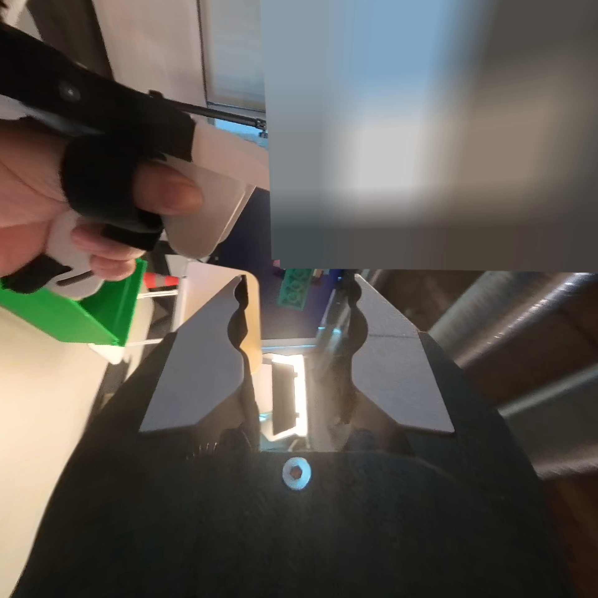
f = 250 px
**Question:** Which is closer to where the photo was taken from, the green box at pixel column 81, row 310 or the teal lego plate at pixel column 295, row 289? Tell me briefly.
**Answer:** Closer: the teal lego plate

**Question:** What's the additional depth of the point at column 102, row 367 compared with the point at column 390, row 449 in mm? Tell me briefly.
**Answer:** Estimated 512 millimetres.

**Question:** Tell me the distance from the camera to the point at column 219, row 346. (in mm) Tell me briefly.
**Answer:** It's about 86 millimetres away.

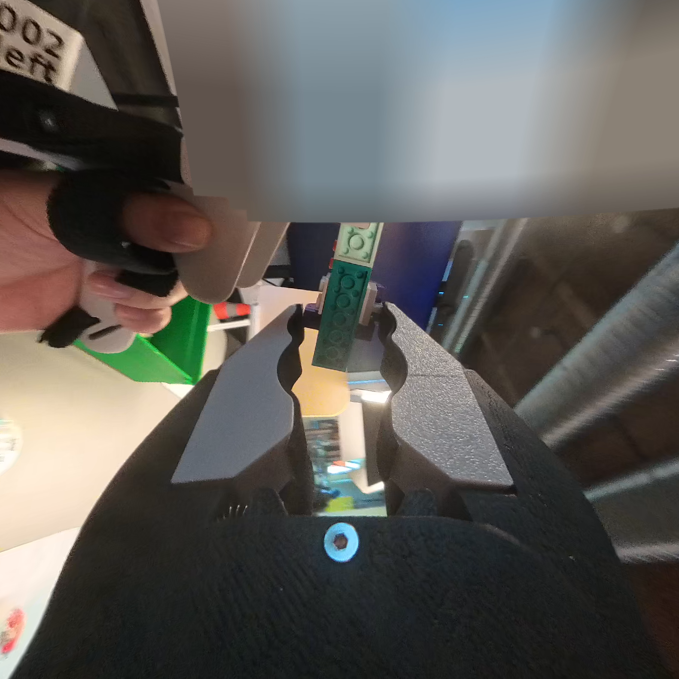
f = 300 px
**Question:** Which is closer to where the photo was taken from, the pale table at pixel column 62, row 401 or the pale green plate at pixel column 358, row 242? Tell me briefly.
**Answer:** Closer: the pale green plate

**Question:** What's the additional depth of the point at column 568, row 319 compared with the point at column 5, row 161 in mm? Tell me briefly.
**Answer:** Estimated 2717 millimetres.

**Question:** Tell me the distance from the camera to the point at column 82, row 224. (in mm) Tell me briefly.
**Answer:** It's about 92 millimetres away.

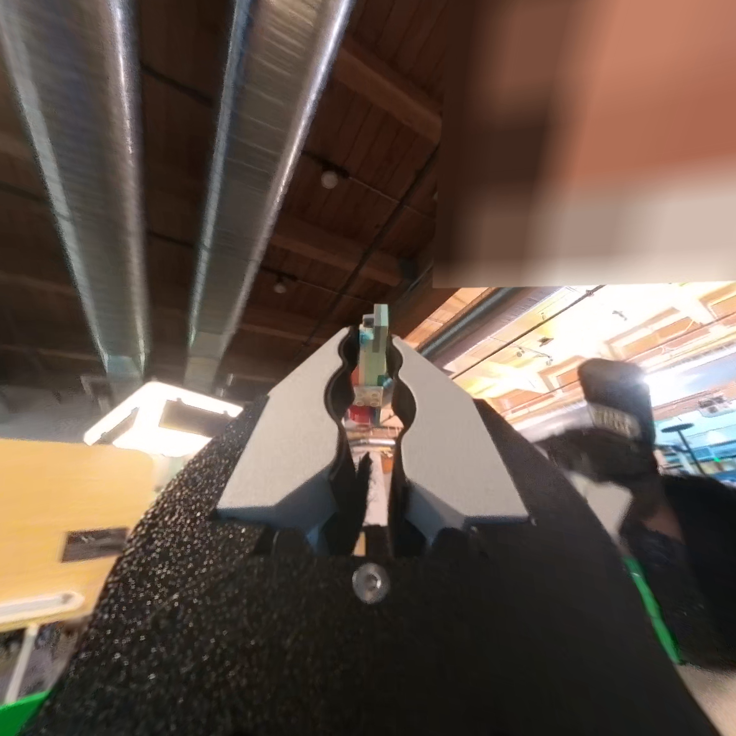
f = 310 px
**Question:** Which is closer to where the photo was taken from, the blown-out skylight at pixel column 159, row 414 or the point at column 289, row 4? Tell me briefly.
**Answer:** Closer: the blown-out skylight at pixel column 159, row 414

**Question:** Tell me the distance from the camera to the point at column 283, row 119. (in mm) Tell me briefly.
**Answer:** It's about 1567 millimetres away.

